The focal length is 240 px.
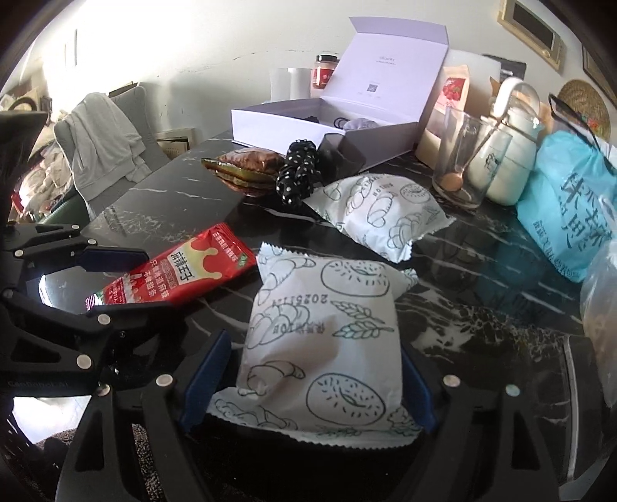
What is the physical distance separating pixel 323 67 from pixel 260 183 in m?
0.566

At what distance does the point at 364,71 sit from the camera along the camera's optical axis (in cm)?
36.0

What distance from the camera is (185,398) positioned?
0.198ft

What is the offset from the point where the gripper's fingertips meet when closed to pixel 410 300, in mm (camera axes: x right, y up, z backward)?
(69, 14, -19)

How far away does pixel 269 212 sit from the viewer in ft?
0.684

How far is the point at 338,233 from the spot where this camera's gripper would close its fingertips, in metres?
0.092

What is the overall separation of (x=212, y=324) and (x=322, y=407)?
0.286 ft

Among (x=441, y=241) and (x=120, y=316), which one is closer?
(x=120, y=316)

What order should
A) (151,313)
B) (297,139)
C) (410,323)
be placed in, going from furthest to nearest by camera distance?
(297,139), (410,323), (151,313)

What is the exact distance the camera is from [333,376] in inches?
2.95

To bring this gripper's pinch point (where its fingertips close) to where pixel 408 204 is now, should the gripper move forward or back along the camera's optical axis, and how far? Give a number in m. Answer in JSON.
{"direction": "forward", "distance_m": 0.021}

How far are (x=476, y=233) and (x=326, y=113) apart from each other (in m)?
0.404

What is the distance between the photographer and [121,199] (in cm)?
23.7

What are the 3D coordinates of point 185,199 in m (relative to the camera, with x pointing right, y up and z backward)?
(-0.132, 0.073, -0.226)

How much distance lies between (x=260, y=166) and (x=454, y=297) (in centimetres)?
19.0

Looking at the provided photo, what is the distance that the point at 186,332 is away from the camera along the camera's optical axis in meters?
0.126

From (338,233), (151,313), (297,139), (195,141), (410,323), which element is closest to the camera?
(151,313)

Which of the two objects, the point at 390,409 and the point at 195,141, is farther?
the point at 195,141

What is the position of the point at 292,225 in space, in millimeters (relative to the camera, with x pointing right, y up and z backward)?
(-13, 35, -196)

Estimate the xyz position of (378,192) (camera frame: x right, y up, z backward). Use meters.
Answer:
(0.051, 0.053, -0.159)

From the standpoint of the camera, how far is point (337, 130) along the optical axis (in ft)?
0.708

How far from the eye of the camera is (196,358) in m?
0.083

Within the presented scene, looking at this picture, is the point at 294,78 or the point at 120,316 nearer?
the point at 120,316

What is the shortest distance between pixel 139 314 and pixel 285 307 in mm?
84

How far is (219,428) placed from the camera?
0.300ft

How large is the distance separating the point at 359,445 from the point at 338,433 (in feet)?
0.036

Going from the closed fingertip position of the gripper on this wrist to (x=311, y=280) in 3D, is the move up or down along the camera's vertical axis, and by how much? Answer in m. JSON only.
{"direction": "up", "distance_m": 0.031}
